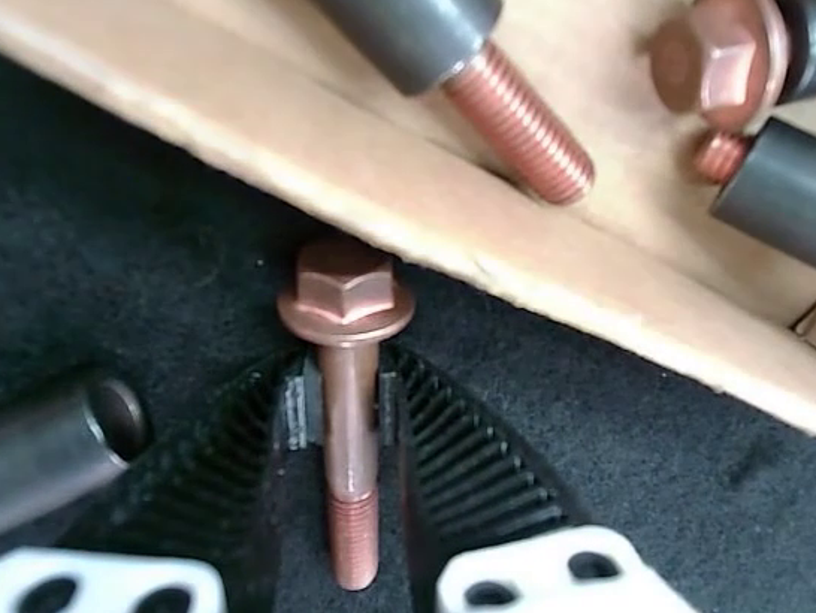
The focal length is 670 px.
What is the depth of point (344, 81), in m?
0.111
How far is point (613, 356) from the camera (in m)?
0.132
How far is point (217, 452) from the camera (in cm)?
9.6
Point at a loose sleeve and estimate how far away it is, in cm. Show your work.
Position in the image: (26, 459)
Endpoints: (5, 413), (52, 511)
Size in pixels = √((52 − 5)² + (511 − 413)²) = 109 px
Actual size ≈ 2.0 cm
Distance from the camera = focal length × actual size / size in pixels = 670 × 2.0 / 109 = 12.3 cm
